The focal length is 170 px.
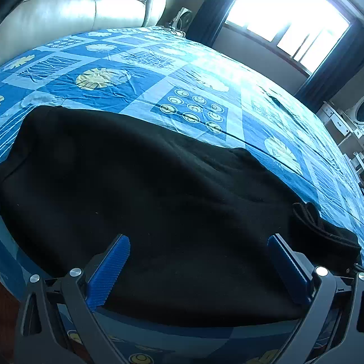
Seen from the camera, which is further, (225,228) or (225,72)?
(225,72)

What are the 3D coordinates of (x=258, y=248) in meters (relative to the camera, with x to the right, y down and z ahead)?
(0.077, 0.069, 0.154)

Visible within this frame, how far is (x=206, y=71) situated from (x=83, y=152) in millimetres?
589

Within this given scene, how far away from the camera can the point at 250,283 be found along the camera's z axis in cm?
13.6

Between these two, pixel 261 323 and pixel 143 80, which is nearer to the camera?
pixel 261 323

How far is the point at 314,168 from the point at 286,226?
35.2 centimetres

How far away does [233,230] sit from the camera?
159 mm

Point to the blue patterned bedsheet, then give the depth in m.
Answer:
[198,84], 0.437 m

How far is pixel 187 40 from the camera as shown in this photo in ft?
3.569

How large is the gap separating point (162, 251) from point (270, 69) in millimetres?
3303

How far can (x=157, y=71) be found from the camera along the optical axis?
1.340ft

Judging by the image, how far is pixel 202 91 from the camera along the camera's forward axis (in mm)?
411

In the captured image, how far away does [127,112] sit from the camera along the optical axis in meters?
0.255

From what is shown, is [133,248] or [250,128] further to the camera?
[250,128]

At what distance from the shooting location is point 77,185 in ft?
0.450

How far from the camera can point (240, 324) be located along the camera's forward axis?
0.365 feet

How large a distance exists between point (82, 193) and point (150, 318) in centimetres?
12.2

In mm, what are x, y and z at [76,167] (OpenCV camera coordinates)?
(-103, -15, 143)
